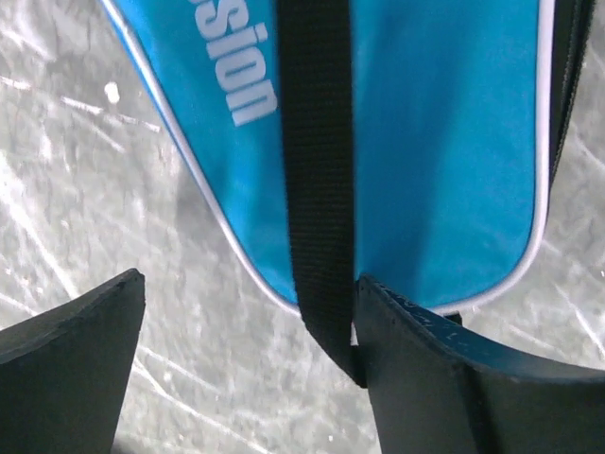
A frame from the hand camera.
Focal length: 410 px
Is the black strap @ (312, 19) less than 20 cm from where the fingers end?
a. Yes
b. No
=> a
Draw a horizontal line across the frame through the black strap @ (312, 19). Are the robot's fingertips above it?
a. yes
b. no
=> b
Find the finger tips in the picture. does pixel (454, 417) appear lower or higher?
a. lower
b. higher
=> a
